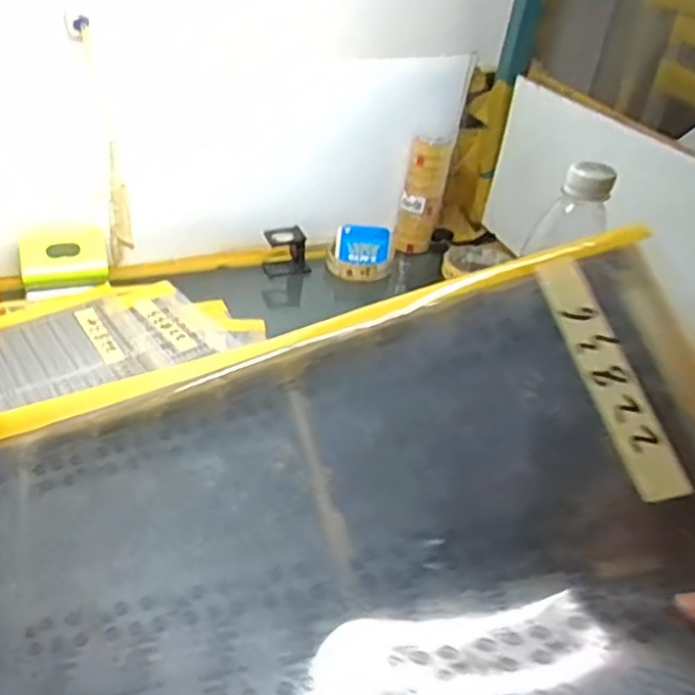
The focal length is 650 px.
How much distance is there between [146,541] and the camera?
0.37m

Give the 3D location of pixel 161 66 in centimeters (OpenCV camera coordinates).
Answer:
(-29.3, -43.7, 97.4)

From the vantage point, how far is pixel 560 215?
0.55 meters

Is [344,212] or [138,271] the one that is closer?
[138,271]

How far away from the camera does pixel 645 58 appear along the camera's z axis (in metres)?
0.98

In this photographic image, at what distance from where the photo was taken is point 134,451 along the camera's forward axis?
1.315 ft

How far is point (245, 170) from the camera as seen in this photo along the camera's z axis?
106.3 centimetres

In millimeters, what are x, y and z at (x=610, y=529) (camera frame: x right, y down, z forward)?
(125, 91, 358)

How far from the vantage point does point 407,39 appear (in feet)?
3.03

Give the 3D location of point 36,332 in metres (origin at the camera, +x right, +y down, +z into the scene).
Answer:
(-0.335, -0.016, 0.644)

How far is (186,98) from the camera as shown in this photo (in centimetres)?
100.8

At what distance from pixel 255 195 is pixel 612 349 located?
0.81m

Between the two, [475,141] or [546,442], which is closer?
[546,442]

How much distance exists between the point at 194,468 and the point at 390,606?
137mm

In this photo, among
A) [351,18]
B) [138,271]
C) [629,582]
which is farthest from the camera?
[351,18]

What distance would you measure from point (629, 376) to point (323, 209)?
743 millimetres

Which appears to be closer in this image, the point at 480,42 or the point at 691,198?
the point at 691,198

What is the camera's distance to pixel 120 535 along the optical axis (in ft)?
1.23

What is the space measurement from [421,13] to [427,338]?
26.45 inches

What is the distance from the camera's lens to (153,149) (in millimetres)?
1056

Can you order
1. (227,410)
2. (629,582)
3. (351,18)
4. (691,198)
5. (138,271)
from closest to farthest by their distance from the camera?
(629,582) < (227,410) < (691,198) < (138,271) < (351,18)

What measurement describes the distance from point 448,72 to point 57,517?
2.369 ft

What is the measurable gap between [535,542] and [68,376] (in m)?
0.43
